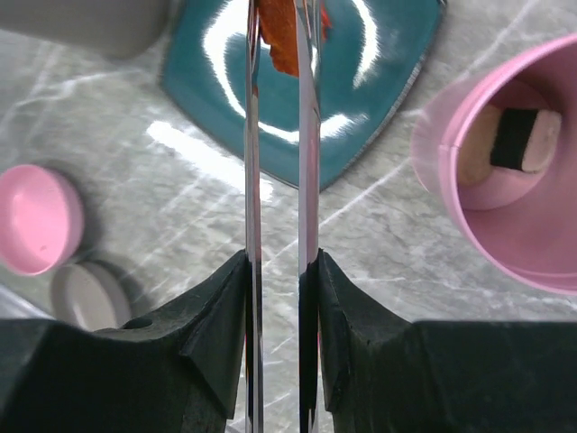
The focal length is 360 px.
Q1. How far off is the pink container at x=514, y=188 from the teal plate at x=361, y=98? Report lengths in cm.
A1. About 13.8 cm

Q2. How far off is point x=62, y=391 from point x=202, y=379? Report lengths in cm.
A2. About 3.6 cm

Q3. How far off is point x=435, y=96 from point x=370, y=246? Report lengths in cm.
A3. About 13.6 cm

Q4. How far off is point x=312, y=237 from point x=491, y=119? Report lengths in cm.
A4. About 19.6 cm

